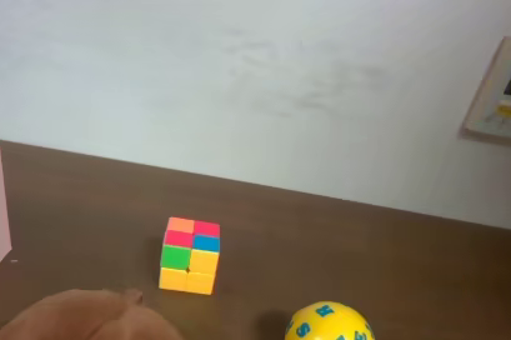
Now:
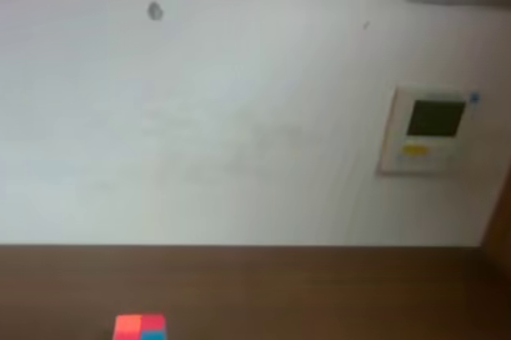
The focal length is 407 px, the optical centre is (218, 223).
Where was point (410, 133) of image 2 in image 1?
[509, 91]
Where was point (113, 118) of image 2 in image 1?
[189, 27]
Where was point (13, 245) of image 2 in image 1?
[67, 151]
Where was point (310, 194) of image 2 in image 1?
[382, 146]
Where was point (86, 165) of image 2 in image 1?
[154, 76]
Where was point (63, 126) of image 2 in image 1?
[137, 30]
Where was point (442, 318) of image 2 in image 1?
out of view
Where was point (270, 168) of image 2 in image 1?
[344, 109]
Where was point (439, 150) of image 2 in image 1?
out of view
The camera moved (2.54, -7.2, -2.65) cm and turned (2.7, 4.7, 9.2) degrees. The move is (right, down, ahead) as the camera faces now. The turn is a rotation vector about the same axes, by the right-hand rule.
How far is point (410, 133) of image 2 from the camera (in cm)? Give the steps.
In image 1: (509, 91)
Lens distortion: small
Corrected for the turn = (509, 91) rotated by (-2.7, -4.7, -9.2) degrees = (436, 79)
Shift in y = 79 - 133 = -54 px
Pixels from centre = 79 - 223 = -144 px
Depth = (focal length × move down - pixels from centre × move ahead) / shift = (407 × (-7.2) - (-144) × (-2.65)) / (-54) = (-2930.4 - 381.6) / (-54) = -3312 / (-54) = 61.3 cm
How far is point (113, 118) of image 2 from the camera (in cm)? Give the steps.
In image 1: (189, 27)
Lens distortion: small
Corrected for the turn = (189, 27) rotated by (-2.7, -4.7, -9.2) degrees = (127, 58)
Shift in y = 58 - 118 = -60 px
Pixels from centre = 58 - 223 = -165 px
Depth = (focal length × move down - pixels from centre × move ahead) / shift = (407 × (-7.2) - (-165) × (-2.65)) / (-60) = (-2930.4 - 437.25) / (-60) = -3367.65 / (-60) = 56.1 cm
